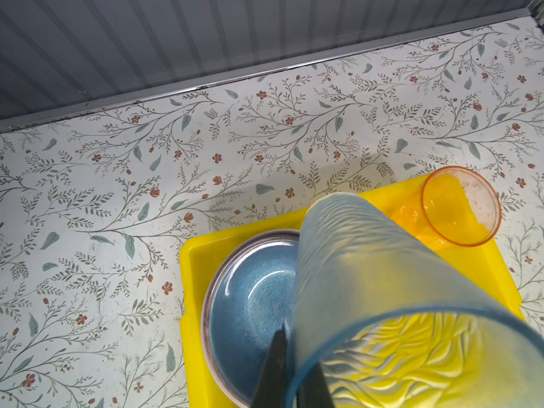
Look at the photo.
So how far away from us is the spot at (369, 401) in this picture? approximately 10.7 centimeters
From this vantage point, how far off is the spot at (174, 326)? approximately 36.6 centimeters
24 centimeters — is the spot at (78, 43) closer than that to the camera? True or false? false
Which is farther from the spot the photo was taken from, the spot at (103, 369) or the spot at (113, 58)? the spot at (113, 58)
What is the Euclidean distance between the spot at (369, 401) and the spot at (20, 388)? approximately 48.7 centimeters
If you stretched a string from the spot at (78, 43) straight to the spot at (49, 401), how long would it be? approximately 49.6 centimeters
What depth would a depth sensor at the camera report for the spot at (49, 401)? approximately 35.1 centimeters
